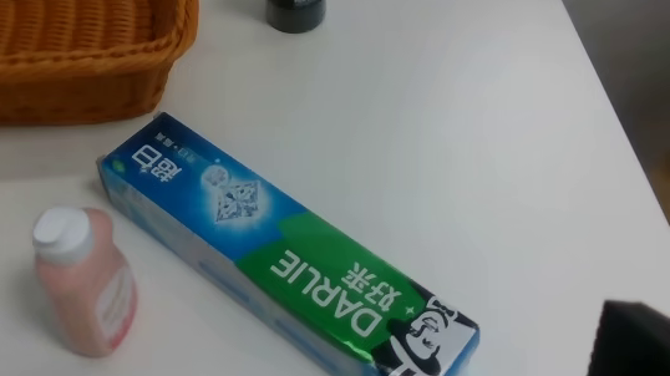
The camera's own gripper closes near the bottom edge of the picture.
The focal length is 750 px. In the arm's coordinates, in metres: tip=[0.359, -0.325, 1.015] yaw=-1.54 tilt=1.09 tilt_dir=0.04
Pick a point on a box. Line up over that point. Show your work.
Box: at (292, 270)
Spot straight below the gripper: below the image
Error right in the image ≈ 0.001 m
Error up in the image ≈ 0.170 m
Image right, in the arm's axes = (cos(yaw), sin(yaw)) = (cos(-1.54), sin(-1.54)) = (0.031, -1.000)
Image up, in the arm's axes = (-sin(yaw), cos(yaw)) = (1.000, 0.031)
Move = error right · image right + error up · image up = 0.001 · (0.031, -1.000) + 0.170 · (1.000, 0.031) = (0.170, 0.004) m
Target = tip + move = (0.359, -0.325) + (0.170, 0.004) = (0.529, -0.321) m
Distance to move = √(0.170² + 0.004²) = 0.170 m
Lined up before the move (within 0.02 m)? 0.170 ≥ 0.02, so no
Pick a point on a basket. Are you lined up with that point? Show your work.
Basket: at (23, 82)
Spot straight below the gripper: below the image
Error right in the image ≈ -0.160 m
Error up in the image ≈ 0.287 m
Image right, in the arm's axes = (cos(yaw), sin(yaw)) = (cos(-1.54), sin(-1.54)) = (0.031, -1.000)
Image up, in the arm's axes = (-sin(yaw), cos(yaw)) = (1.000, 0.031)
Move = error right · image right + error up · image up = -0.160 · (0.031, -1.000) + 0.287 · (1.000, 0.031) = (0.282, 0.169) m
Target = tip + move = (0.359, -0.325) + (0.282, 0.169) = (0.641, -0.156) m
Distance to move = √(0.282² + 0.169²) = 0.329 m
Lined up (within 0.02 m)? 0.329 ≥ 0.02, so no
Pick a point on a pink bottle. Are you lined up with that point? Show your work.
Pink bottle: at (85, 280)
Spot straight below the gripper: below the image
Error right in the image ≈ -0.101 m
Error up in the image ≈ 0.143 m
Image right, in the arm's axes = (cos(yaw), sin(yaw)) = (cos(-1.54), sin(-1.54)) = (0.031, -1.000)
Image up, in the arm's axes = (-sin(yaw), cos(yaw)) = (1.000, 0.031)
Move = error right · image right + error up · image up = -0.101 · (0.031, -1.000) + 0.143 · (1.000, 0.031) = (0.140, 0.105) m
Target = tip + move = (0.359, -0.325) + (0.140, 0.105) = (0.499, -0.220) m
Distance to move = √(0.140² + 0.105²) = 0.175 m
Lined up (within 0.02 m)? 0.175 ≥ 0.02, so no
